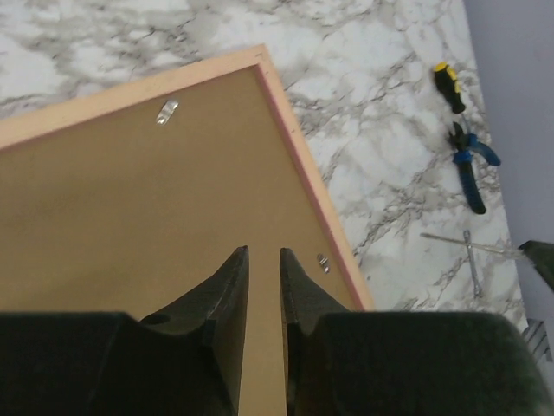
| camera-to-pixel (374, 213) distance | 40.6 centimeters |
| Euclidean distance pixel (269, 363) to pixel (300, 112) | 24.6 centimeters |
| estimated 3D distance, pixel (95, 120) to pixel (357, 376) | 25.3 centimeters |
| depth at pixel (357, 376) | 3.0 centimeters |
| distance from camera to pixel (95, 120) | 23.1 centimeters |
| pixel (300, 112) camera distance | 34.8 centimeters |
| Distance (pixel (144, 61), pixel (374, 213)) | 28.7 centimeters |
